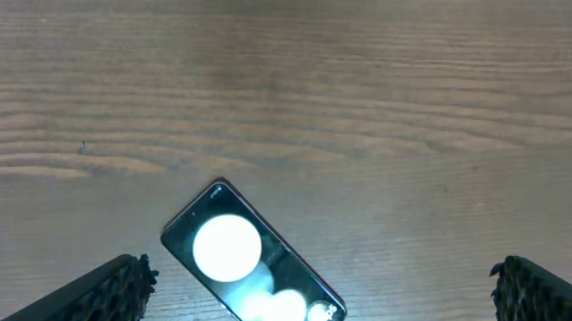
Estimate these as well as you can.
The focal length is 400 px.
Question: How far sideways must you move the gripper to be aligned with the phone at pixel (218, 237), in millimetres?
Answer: left 88

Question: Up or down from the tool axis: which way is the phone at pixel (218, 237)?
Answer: down

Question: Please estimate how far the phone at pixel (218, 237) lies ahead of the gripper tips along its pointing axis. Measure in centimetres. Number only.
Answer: 19.3

